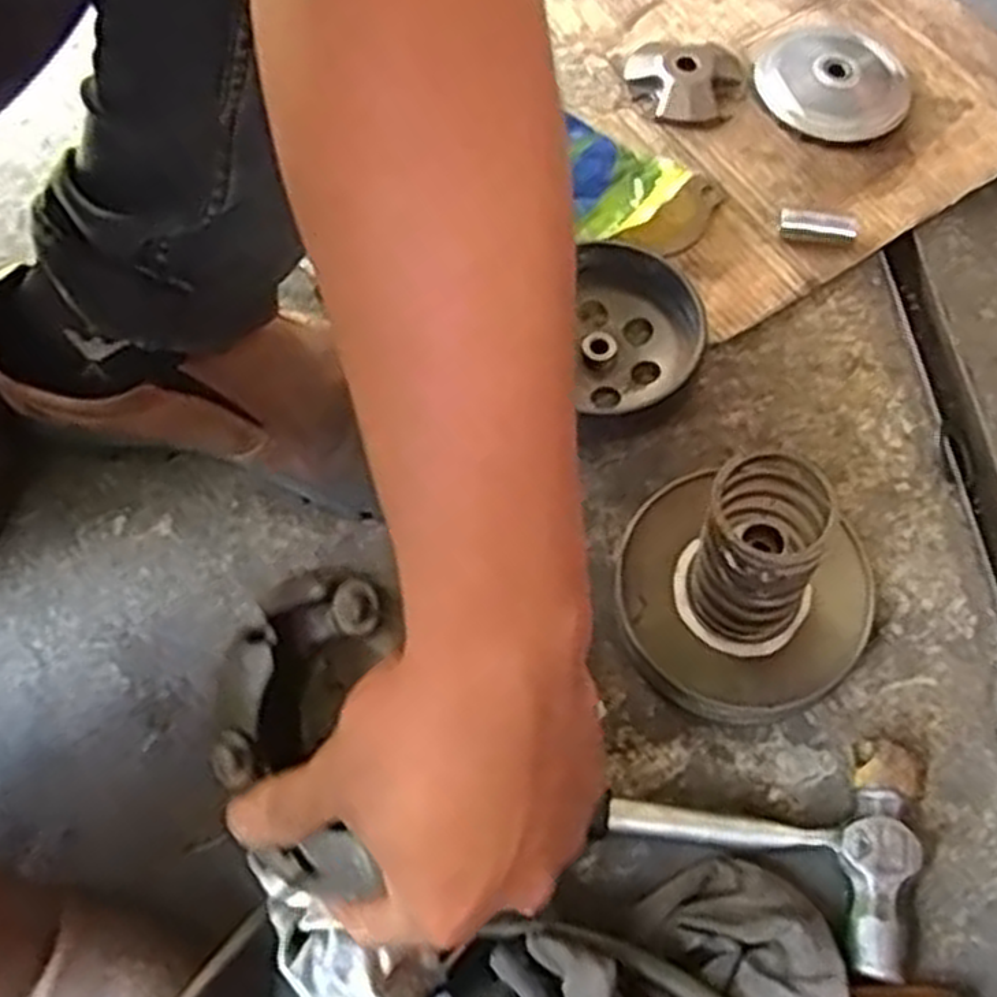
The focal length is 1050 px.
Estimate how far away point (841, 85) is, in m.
0.762
